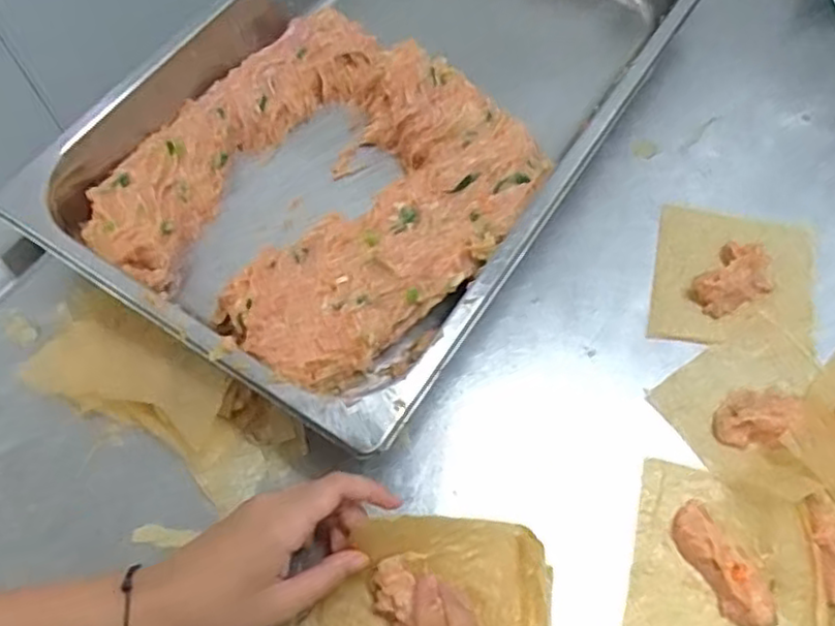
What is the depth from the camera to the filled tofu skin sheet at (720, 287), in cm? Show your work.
Edges: (652, 280), (814, 280)
True size parallel to the image plane ≈ 12.0 cm
Size in the image = 814 − 652 = 162 px
Focal length ≈ 720 px
Distance = focal length × true size / size in the image = 720 × 12.0 / 162 = 53.3 cm
